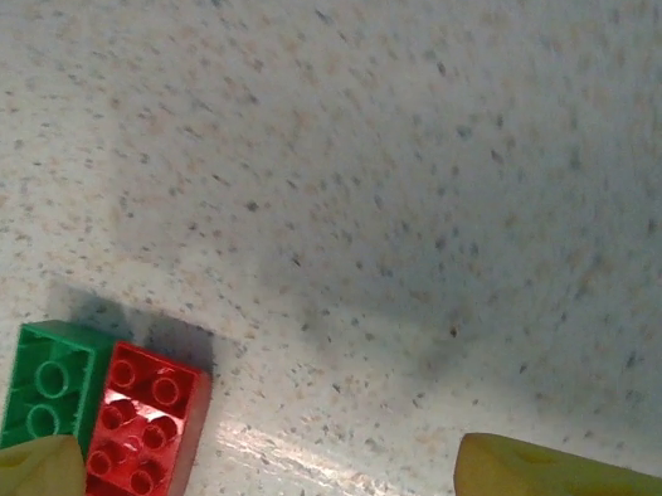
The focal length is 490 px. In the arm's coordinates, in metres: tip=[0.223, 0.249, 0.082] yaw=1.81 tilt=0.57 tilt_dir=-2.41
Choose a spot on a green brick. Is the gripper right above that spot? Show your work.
Green brick: at (48, 389)
Going straight down, the gripper lands at: (331, 390)
Error right in the image ≈ -0.094 m
Error up in the image ≈ -0.001 m
Image right, in the arm's axes = (cos(yaw), sin(yaw)) = (cos(1.81), sin(1.81)) = (-0.237, 0.972)
Image up, in the arm's axes = (-sin(yaw), cos(yaw)) = (-0.972, -0.237)
Move = error right · image right + error up · image up = -0.094 · (-0.237, 0.972) + (-0.001) · (-0.972, -0.237) = (0.023, -0.091) m
Target = tip + move = (0.223, 0.249) + (0.023, -0.091) = (0.246, 0.158) m
Distance to move = √(0.023² + (-0.091)²) = 0.094 m
Lined up (within 0.02 m)? 0.094 ≥ 0.02, so no
